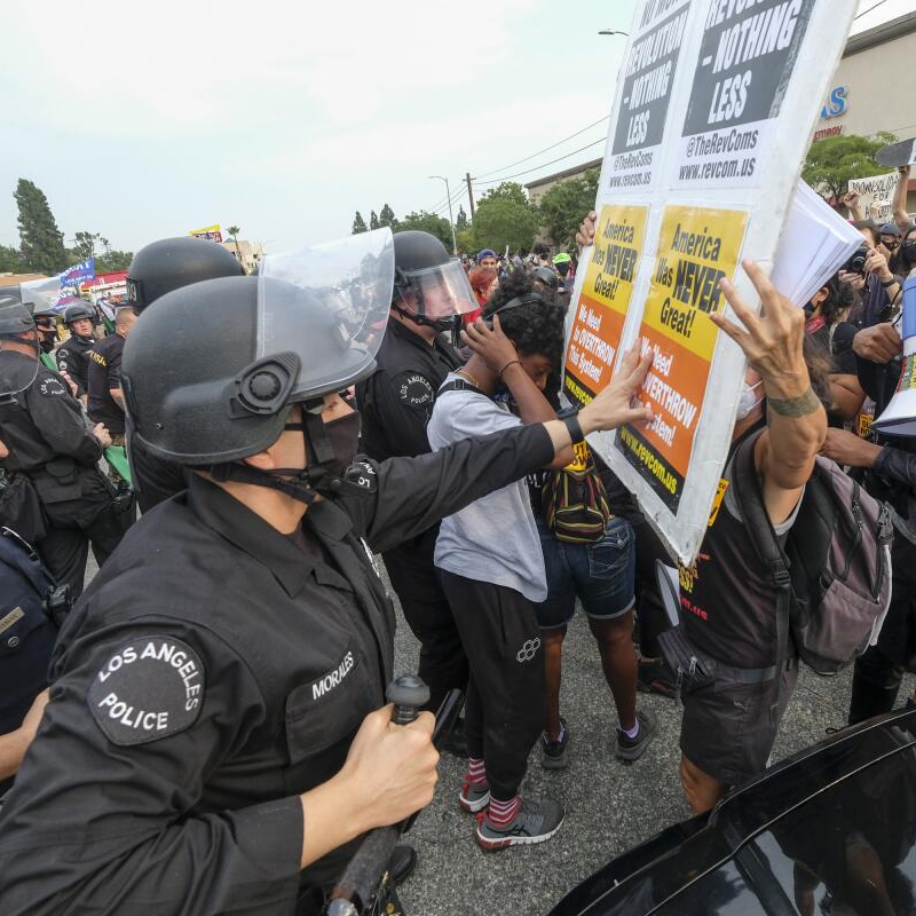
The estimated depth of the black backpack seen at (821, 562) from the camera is 118.3 cm.
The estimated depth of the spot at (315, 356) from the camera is 94.9 cm.
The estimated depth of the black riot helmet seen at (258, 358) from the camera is 90.7 cm.
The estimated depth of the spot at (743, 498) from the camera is 111.9 cm.
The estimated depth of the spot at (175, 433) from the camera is 89.2 cm.
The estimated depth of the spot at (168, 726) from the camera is 72.1 cm.
